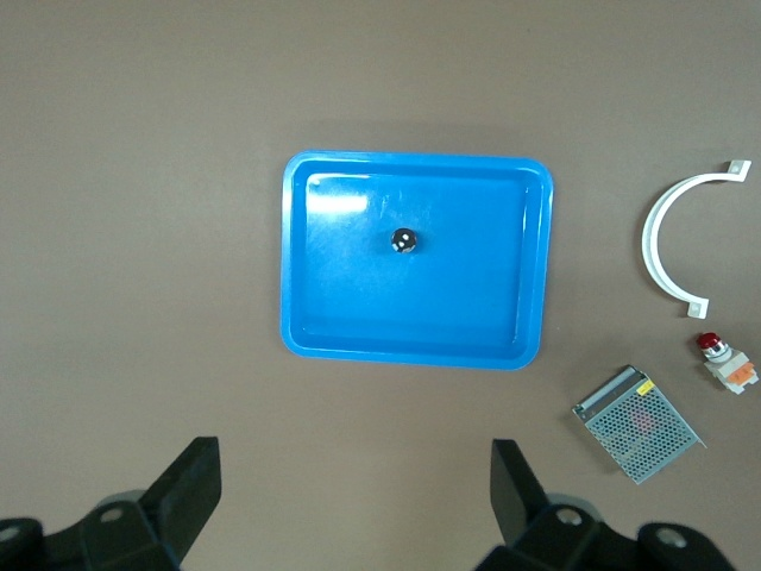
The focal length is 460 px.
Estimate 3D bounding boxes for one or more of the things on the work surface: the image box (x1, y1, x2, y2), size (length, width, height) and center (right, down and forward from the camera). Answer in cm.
- metal power supply: [573, 365, 703, 484]; [12.4, 9.9, 3.7]; [33.1, 17.9, 59.5] cm
- blue plastic tray: [281, 151, 553, 370]; [33.1, 26.2, 3.1]; [4.0, -3.1, 59.4] cm

